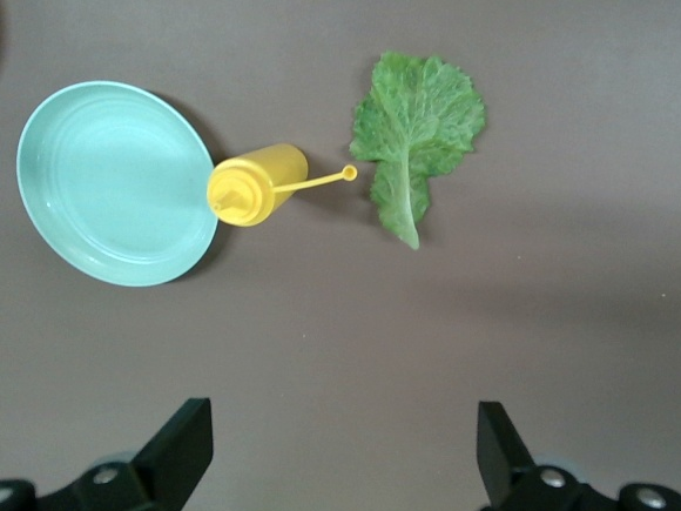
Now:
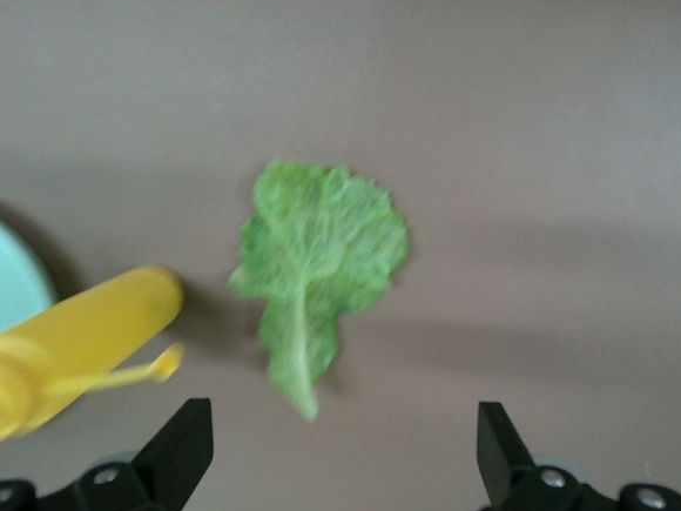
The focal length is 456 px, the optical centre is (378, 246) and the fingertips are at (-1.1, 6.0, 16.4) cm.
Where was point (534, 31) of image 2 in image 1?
out of view
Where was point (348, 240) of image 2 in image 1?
[440, 114]
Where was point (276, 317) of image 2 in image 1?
[386, 175]
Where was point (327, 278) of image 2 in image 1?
[425, 144]
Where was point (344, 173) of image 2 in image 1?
[438, 61]
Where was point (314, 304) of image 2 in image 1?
[413, 166]
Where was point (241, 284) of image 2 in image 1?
[357, 153]
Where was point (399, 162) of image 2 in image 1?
[478, 53]
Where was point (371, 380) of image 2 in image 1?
[454, 227]
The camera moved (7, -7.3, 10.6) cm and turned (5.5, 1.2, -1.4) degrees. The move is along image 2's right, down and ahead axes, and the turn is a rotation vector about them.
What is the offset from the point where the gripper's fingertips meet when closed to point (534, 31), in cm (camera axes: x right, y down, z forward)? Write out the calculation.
Same point in image 1: out of view, so can't triangulate
Depth by eye ≈ 29.3 cm
Right of the camera ≈ 10.1 cm
Down from the camera ≈ -14.0 cm
Offset = (right, down, depth) − fingertips = (10.1, -14.0, 29.3) − (-1.1, 6.0, 16.4) = (11.2, -20.0, 12.9) cm
Between the fingers? no
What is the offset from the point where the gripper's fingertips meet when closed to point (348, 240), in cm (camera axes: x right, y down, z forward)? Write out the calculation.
Same point in image 1: (440, 114)
Lens distortion: small
Corrected for the turn = (440, 114) rotated by (-5.5, -1.2, 1.4) degrees = (432, 162)
Parallax in x = 432 − 348 = 84 px
Pixels from centre = 432 − 378 = 54 px
Depth = (focal length × move right − pixels from centre × move ahead) ÷ parallax = (456 × 7 − 54 × 10.6) ÷ 84 = (3192 − 572.4) ÷ 84 = 2619.6 ÷ 84 = 31.2 cm
Right of the camera = (x − centre x) × depth ÷ focal length = (348 − 378) × 31.2 ÷ 456 = -2.1 cm
Down from the camera = (y − centre y) × depth ÷ focal length = (240 − 246) × 31.2 ÷ 456 = -0.4 cm
Offset = (right, down, depth) − fingertips = (-2.1, -0.4, 31.2) − (-1.1, 6.0, 16.4) = (-1.0, -6.4, 14.8) cm
Between the fingers? no
